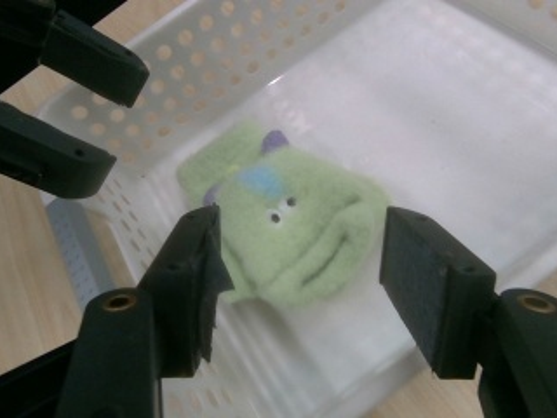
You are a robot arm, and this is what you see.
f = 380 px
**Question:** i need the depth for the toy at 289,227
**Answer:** 0.179 m

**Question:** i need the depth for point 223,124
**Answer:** 0.274 m

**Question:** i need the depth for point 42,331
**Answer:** 0.240 m

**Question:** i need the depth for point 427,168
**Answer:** 0.222 m

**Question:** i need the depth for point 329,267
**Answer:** 0.169 m

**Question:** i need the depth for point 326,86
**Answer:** 0.264 m

